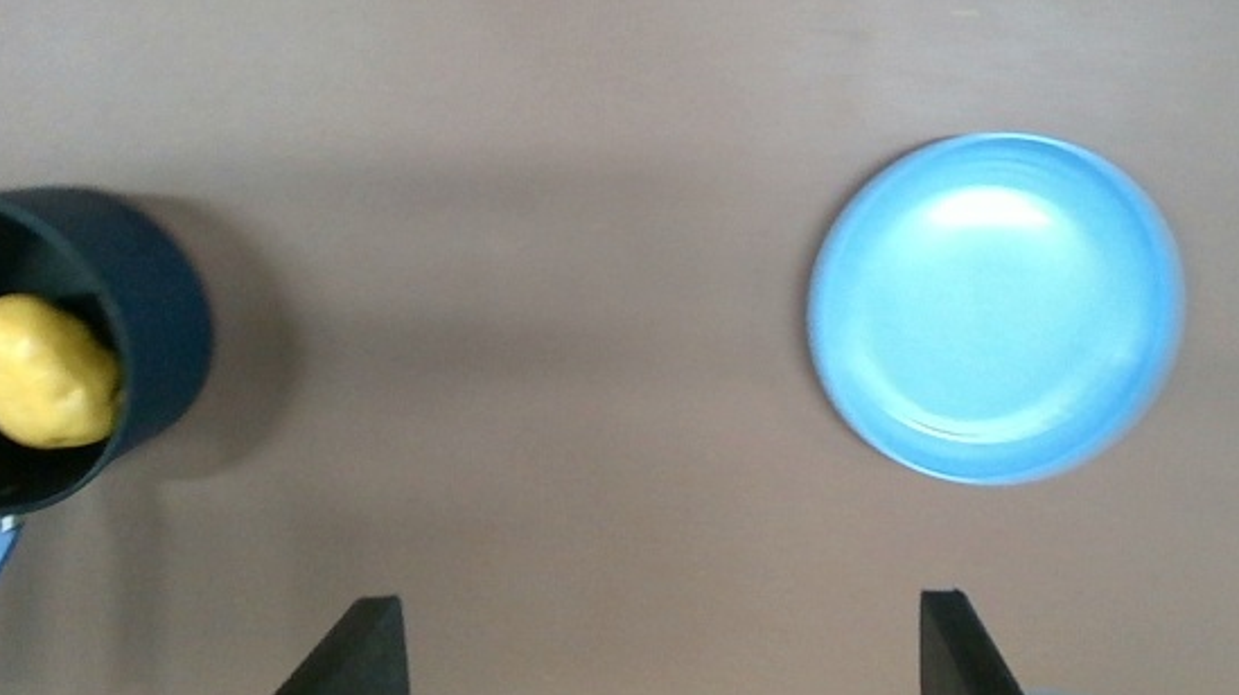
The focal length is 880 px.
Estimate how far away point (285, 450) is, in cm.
52.7
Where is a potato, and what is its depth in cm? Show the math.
Pixel: (48, 373)
Opposite edges: (57, 308), (57, 447)
Apparent size = 447 - 308 = 139 px
Actual size ≈ 7.6 cm
Distance = focal length · actual size / apparent size = 880 · 7.6 / 139 = 48.1 cm
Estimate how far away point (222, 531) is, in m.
0.538
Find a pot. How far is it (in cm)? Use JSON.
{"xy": [156, 310], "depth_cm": 46.2}
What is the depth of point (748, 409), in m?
0.516
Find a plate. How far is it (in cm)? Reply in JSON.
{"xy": [996, 310], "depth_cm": 49.4}
